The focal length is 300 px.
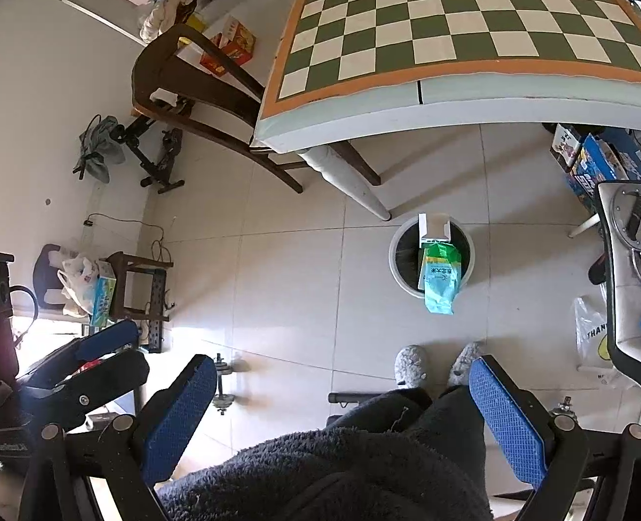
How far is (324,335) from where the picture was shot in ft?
4.037

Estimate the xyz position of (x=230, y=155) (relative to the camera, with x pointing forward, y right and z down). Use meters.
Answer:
(1.786, -0.577, -0.662)

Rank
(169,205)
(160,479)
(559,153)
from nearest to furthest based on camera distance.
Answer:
(160,479) → (559,153) → (169,205)

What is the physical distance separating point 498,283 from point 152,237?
2.299 metres

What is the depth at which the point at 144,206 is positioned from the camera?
87.01 inches

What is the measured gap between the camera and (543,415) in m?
0.066

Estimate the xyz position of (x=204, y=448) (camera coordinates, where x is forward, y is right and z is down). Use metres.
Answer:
(1.506, -0.735, 1.136)

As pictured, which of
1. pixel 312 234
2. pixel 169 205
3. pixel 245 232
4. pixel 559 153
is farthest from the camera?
pixel 169 205

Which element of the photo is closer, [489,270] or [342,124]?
[342,124]

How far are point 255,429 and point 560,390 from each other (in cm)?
136.4

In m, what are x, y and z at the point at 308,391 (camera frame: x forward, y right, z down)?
(1.222, -0.058, 0.563)

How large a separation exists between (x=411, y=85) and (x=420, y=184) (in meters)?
0.727

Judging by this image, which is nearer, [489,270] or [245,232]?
[489,270]

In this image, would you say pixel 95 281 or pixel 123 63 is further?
pixel 123 63

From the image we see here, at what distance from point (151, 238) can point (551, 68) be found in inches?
98.91

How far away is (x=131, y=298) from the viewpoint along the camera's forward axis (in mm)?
2136

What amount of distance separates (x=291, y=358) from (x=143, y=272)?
4.522ft

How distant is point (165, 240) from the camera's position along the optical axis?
2011 mm

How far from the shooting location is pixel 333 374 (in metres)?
1.178

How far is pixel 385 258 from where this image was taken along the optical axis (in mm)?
1158

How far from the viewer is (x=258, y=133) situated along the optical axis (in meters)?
0.612

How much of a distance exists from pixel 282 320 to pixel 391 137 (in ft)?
3.112

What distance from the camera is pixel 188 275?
1.778 m
